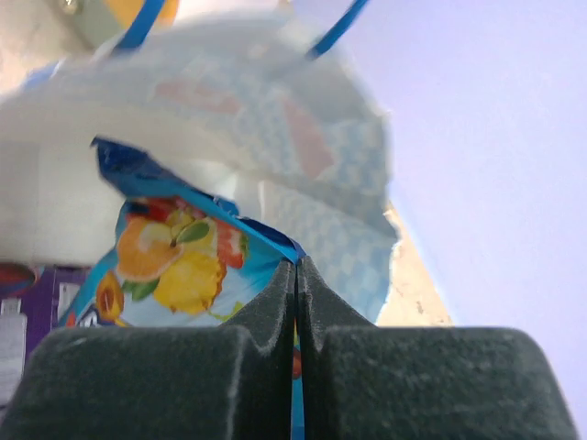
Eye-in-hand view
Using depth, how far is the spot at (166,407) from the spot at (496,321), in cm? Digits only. 72.0
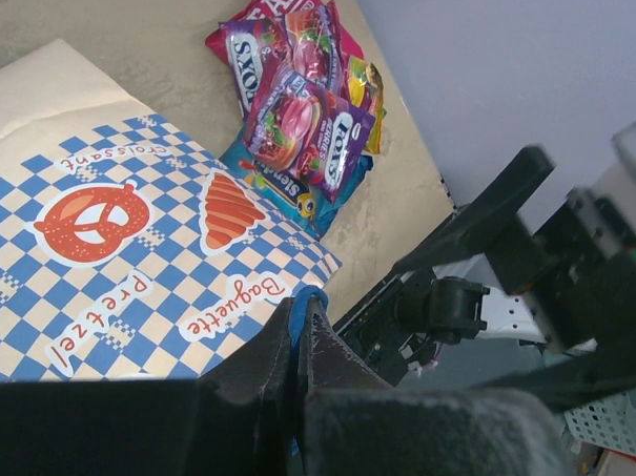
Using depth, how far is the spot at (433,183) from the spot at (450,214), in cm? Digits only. 7.2
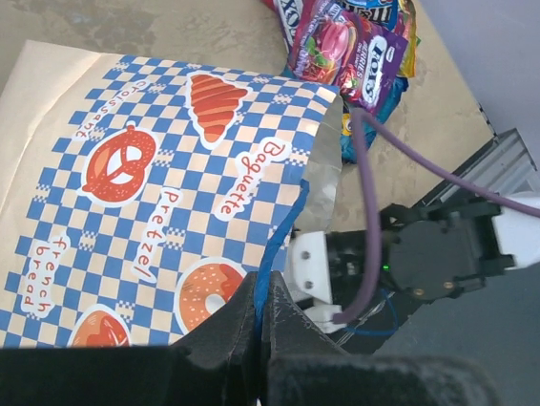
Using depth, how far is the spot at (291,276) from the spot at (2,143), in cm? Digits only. 22.4
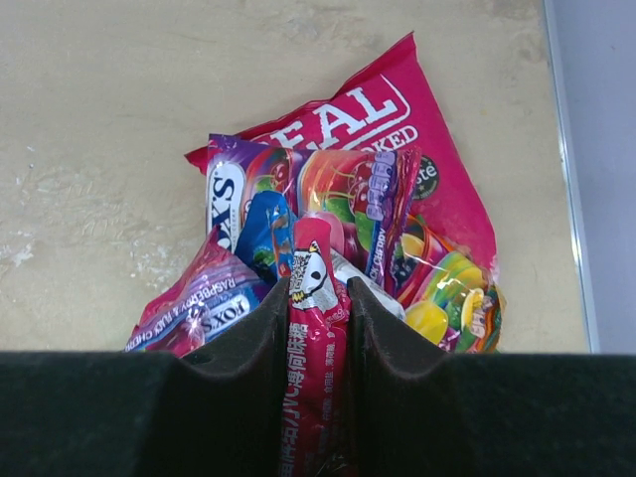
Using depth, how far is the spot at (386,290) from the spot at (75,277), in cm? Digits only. 23.0
